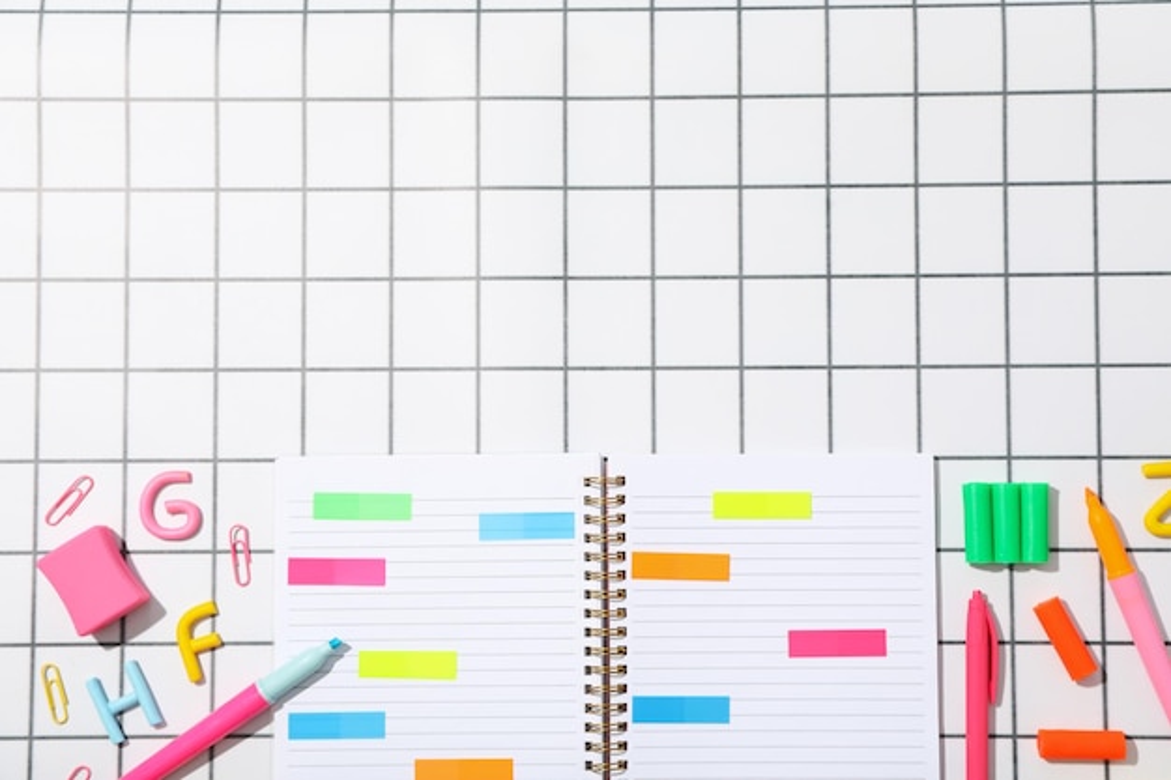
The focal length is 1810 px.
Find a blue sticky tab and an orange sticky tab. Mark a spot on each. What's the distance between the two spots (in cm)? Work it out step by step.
Blue sticky tab: at (524, 526), depth ≈ 81.4 cm
Orange sticky tab: at (679, 565), depth ≈ 81.2 cm
Gap in the image plane ≈ 7.2 cm
Depth gap = 81.4 - 81.2 = 0.2 cm
Distance = sqrt(gap in the image plane^2 + depth gap^2) = sqrt(7.2^2 + 0.2^2) = 7.2 cm
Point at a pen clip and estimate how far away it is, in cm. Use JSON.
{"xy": [992, 655], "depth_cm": 80.7}
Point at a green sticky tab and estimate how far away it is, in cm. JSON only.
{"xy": [361, 505], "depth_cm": 81.4}
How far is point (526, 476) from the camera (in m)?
0.814
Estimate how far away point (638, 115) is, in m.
0.823
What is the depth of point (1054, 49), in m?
0.820
